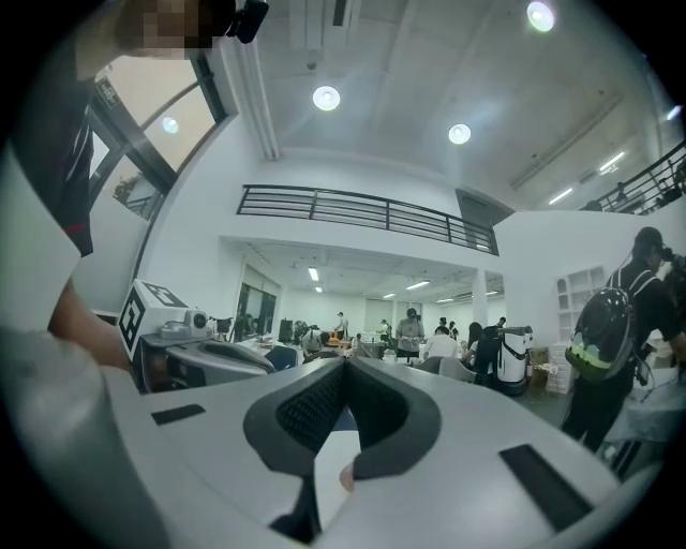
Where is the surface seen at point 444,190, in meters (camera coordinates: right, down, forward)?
(3.135, -2.758, 4.334)

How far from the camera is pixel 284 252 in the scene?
4157 mm

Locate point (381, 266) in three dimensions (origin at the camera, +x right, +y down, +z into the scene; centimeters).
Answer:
(99.9, -29.8, 449.6)

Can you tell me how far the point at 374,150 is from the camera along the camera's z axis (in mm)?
3807

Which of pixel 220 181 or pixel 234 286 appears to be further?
pixel 234 286

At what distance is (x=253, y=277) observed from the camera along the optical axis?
4.91 metres

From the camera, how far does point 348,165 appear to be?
402.1 cm

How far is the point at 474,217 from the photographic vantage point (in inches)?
223.62

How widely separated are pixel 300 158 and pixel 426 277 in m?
5.38

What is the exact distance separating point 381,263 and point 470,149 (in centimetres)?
472.2

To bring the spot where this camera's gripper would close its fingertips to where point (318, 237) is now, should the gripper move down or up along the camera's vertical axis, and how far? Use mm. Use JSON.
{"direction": "up", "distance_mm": 797}

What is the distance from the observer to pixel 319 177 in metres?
3.77

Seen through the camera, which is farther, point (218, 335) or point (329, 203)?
point (329, 203)

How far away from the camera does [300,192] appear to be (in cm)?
342.2

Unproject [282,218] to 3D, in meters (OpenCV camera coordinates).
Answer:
(-1.245, -1.162, 2.980)

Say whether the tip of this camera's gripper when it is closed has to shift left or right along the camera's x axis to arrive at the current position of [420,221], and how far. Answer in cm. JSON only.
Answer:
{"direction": "right", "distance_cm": 183.0}

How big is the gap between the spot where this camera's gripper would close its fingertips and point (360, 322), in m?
7.61

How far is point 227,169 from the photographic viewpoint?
2.58 metres

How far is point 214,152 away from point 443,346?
5.07 meters

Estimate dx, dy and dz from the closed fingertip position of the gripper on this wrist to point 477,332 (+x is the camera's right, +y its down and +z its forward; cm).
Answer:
(198.0, 78.3, 185.8)

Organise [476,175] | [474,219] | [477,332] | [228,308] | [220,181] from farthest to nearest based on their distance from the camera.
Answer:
[474,219] > [476,175] > [228,308] > [220,181] > [477,332]

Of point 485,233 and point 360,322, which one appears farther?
point 360,322

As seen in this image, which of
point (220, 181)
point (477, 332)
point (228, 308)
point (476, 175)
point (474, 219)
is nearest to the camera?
point (477, 332)

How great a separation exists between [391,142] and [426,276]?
418.8 cm

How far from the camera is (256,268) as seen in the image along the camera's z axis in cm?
492.0

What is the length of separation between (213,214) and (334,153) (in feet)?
11.22

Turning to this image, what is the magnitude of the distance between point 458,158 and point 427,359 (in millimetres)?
5736
